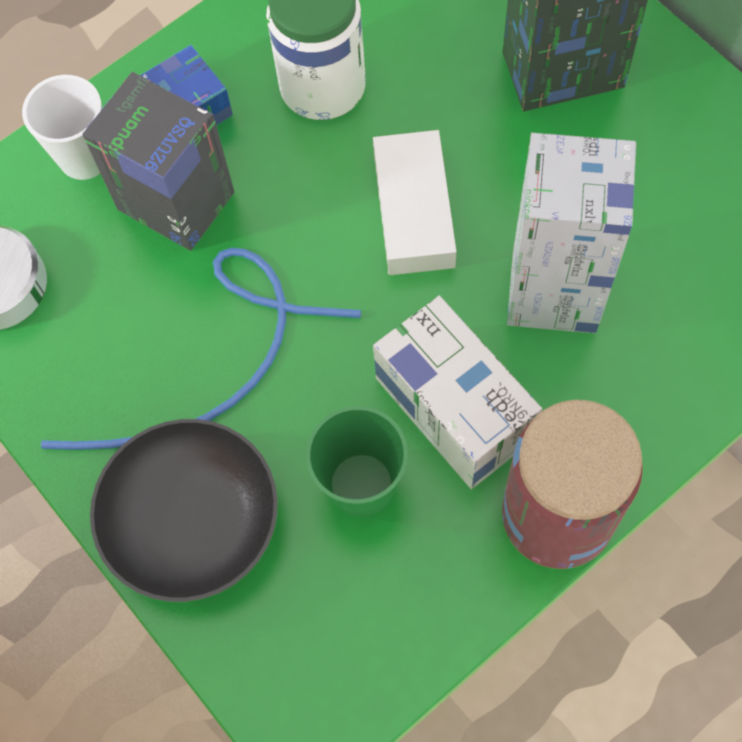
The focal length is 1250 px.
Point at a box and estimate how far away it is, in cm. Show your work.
Pixel: (570, 231)
Edges: (517, 228), (627, 238)
Apparent size = √((627 − 517)² + (238 − 228)²) = 110 px
Real size ≈ 7.7 cm
Depth = focal length × real size ÷ apparent size = 1250 × 7.7 ÷ 110 = 87.5 cm
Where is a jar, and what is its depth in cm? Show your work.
Pixel: (570, 483)
Edges: (514, 451), (623, 515)
Apparent size = √((623 − 514)² + (515 − 451)²) = 126 px
Real size ≈ 8.4 cm
Depth = focal length × real size ÷ apparent size = 1250 × 8.4 ÷ 126 = 83.3 cm
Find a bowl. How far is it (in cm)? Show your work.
Pixel: (183, 510)
Edges: (90, 510), (277, 510)
Apparent size = 277 − 90 = 187 px
Real size ≈ 14.2 cm
Depth = focal length × real size ÷ apparent size = 1250 × 14.2 ÷ 187 = 94.9 cm
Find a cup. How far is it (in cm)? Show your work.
Pixel: (64, 119)
Edges: (60, 167), (62, 75)
Apparent size = √((62 − 60)² + (167 − 75)²) = 92 px
Real size ≈ 7.7 cm
Depth = focal length × real size ÷ apparent size = 1250 × 7.7 ÷ 92 = 104.6 cm
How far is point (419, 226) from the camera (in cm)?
103.4
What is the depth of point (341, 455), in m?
0.980
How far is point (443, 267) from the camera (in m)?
1.049
